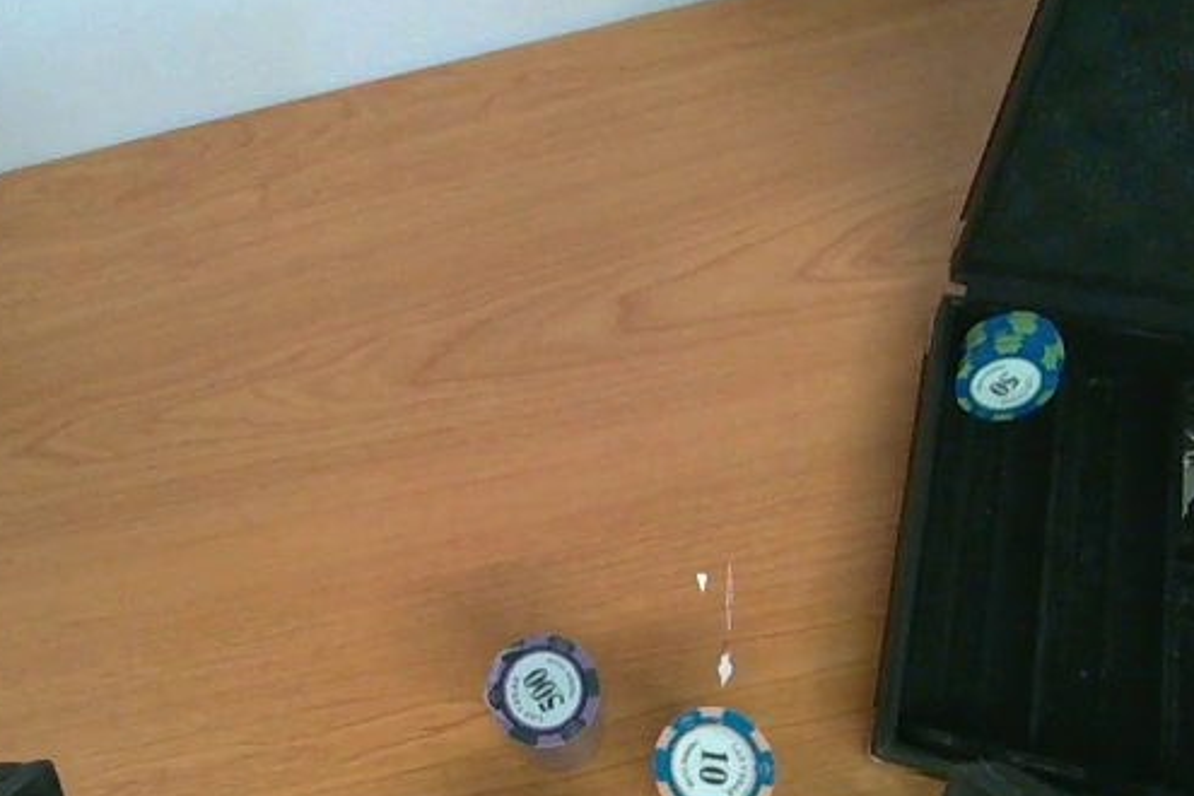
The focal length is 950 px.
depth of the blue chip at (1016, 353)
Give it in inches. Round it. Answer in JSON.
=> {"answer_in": 15}
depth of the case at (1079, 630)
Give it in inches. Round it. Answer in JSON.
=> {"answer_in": 14}
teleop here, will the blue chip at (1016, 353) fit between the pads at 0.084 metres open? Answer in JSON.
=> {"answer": true}
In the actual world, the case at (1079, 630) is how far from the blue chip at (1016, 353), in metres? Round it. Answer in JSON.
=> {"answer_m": 0.11}
